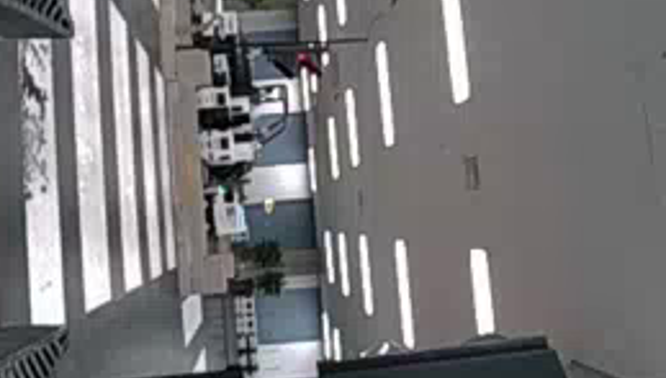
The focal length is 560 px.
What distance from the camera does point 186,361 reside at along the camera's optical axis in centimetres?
585.4

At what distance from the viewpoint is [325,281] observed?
11156 mm

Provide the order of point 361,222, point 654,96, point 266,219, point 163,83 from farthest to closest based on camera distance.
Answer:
point 266,219 > point 361,222 > point 163,83 > point 654,96

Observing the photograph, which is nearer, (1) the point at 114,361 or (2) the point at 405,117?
(1) the point at 114,361

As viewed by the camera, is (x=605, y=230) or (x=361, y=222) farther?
(x=361, y=222)

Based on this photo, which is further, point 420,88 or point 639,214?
point 420,88

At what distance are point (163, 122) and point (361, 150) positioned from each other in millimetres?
3216

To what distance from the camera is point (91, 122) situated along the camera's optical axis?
3298 millimetres

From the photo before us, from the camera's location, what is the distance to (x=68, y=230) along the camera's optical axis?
2715 mm

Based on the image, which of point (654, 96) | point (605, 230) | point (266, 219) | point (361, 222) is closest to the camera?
point (654, 96)

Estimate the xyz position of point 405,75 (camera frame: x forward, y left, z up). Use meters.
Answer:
(5.817, -0.716, 1.162)

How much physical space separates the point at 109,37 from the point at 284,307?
8028 millimetres

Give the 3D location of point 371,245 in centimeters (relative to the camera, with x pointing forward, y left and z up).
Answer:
(813.8, -52.4, -81.1)

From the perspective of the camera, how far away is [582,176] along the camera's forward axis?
2984mm

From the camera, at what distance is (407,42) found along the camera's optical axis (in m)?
5.592

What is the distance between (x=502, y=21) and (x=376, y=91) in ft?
11.026

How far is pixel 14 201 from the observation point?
2140mm

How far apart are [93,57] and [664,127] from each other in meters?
3.178

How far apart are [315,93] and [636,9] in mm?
8832

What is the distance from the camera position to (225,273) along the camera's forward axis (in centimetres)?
681.3

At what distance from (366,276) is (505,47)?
522.5cm

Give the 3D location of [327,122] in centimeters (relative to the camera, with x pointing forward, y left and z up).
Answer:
(1032.2, 12.5, 123.5)

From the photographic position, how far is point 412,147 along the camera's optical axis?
227.34 inches
